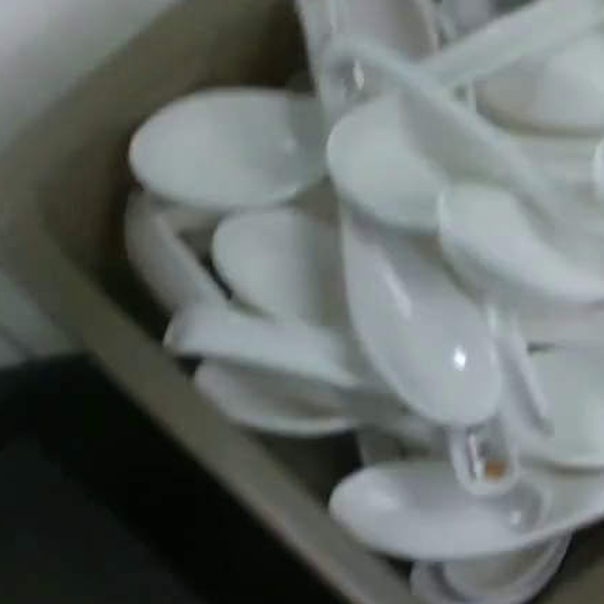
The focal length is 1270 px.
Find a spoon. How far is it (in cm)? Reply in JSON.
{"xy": [229, 149], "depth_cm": 36.9}
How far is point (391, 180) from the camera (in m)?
0.361
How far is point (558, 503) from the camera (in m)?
0.370
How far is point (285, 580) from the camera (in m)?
0.399
